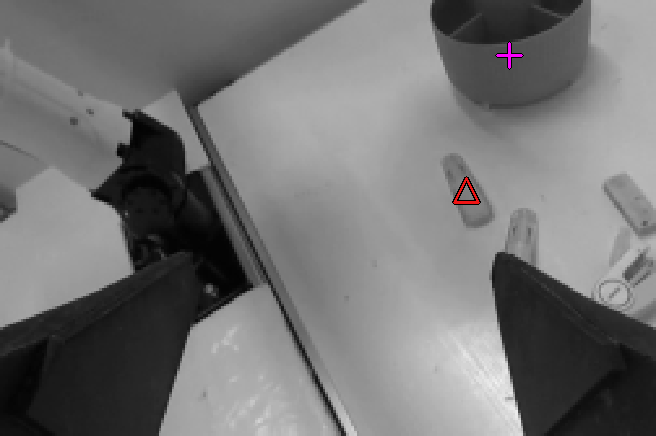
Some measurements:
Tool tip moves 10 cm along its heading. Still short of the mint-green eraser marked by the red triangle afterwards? Yes.
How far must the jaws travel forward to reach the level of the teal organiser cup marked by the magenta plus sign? Roughly 31.1 cm.
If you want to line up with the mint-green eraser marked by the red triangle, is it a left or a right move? Right.
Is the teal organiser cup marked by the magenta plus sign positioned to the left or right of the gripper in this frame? Right.
